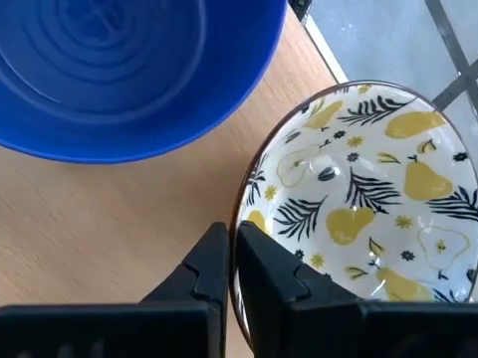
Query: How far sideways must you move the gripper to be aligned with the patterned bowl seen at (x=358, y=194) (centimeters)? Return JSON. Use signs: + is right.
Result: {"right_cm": 6.1}
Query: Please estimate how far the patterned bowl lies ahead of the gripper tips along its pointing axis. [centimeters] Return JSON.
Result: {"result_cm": 4.1}
